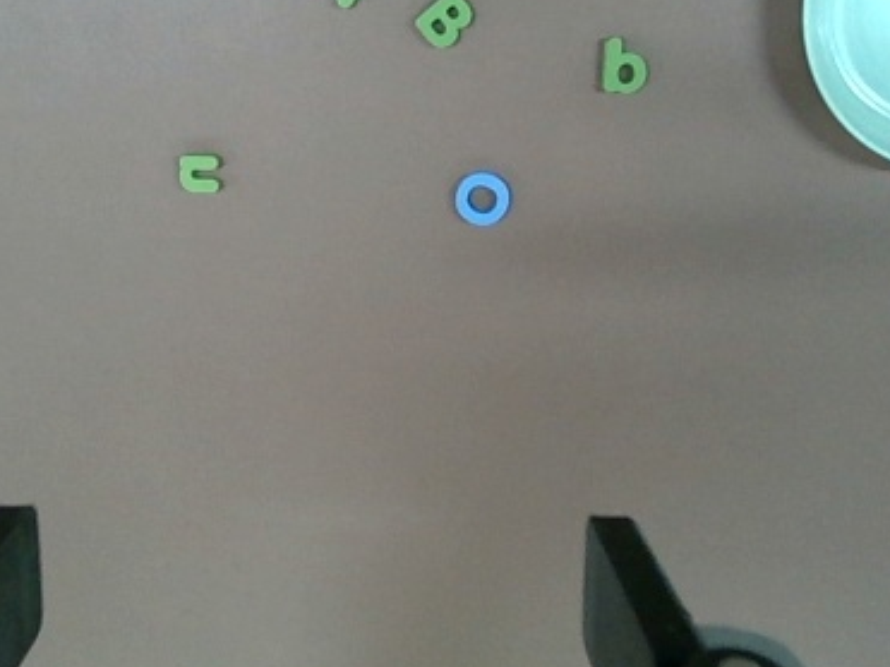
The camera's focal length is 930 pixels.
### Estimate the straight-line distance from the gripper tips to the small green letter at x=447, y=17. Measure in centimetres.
43.0

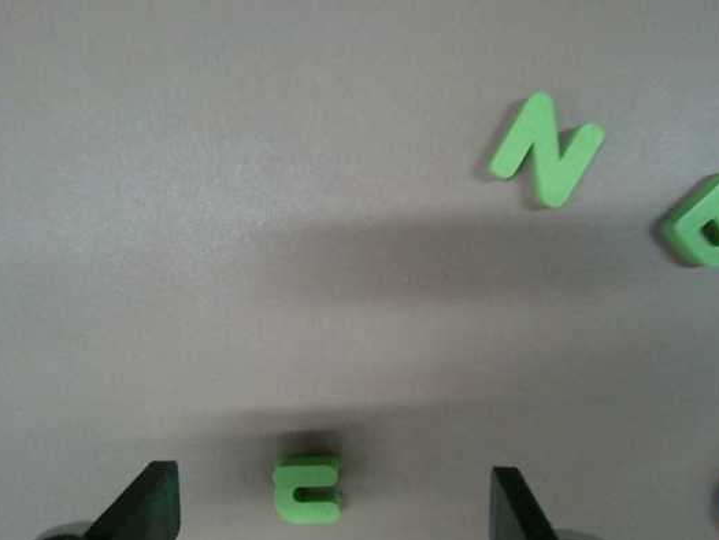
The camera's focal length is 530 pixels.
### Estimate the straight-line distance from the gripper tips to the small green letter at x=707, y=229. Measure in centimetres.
16.0

